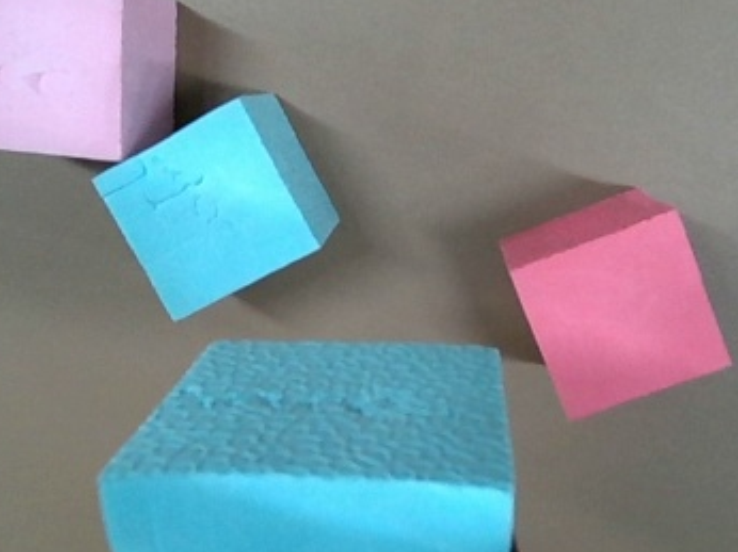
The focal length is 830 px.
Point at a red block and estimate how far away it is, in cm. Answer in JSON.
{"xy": [615, 301], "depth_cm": 28.1}
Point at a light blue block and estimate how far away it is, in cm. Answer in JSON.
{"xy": [312, 531], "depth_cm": 11.4}
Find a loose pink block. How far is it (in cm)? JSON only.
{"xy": [47, 62], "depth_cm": 28.1}
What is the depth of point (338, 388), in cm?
14.1
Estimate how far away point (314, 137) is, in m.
0.338
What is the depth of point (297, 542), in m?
0.115
